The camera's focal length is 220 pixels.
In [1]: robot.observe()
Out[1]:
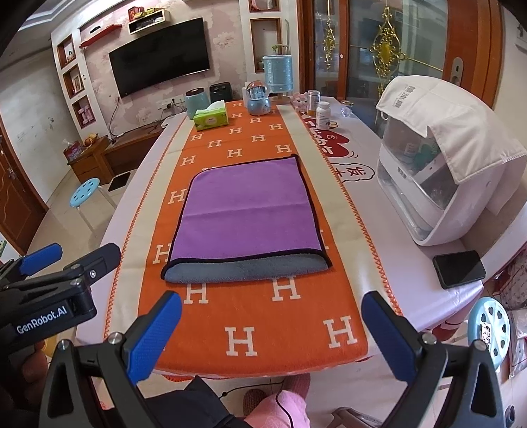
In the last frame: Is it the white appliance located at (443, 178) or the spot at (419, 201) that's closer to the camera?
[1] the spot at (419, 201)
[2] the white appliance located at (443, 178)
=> 2
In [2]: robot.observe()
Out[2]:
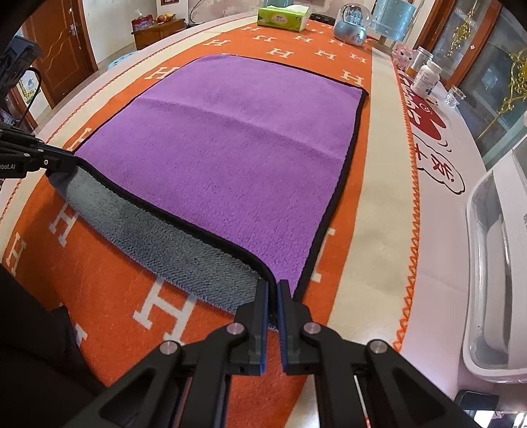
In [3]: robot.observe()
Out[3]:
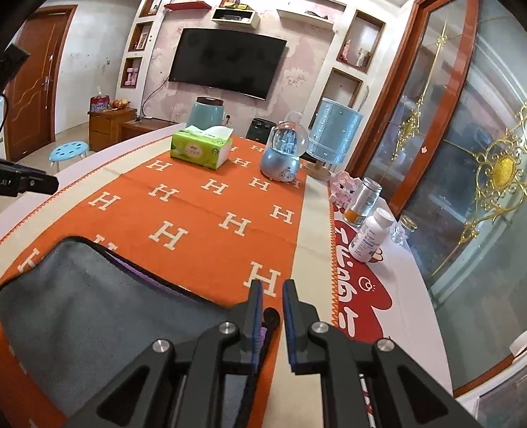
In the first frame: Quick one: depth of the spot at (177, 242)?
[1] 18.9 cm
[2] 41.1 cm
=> 2
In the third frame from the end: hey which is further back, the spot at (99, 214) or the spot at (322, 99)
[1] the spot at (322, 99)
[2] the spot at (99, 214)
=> 2
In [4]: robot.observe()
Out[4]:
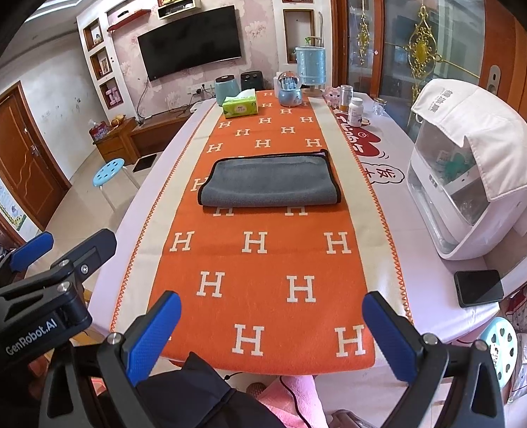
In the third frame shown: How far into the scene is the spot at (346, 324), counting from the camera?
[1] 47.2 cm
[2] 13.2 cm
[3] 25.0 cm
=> 3
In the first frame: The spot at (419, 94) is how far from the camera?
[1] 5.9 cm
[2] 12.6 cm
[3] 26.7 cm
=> 3
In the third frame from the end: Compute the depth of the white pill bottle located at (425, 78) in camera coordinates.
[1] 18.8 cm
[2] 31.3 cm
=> 2
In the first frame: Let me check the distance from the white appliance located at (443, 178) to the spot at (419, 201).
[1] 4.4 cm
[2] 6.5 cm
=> 2
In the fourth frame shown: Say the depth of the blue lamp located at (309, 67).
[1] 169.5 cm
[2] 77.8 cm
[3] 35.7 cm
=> 2
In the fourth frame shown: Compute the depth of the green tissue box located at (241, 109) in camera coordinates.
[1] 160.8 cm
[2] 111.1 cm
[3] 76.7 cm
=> 3
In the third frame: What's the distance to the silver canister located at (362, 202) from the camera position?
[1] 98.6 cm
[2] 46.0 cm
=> 2
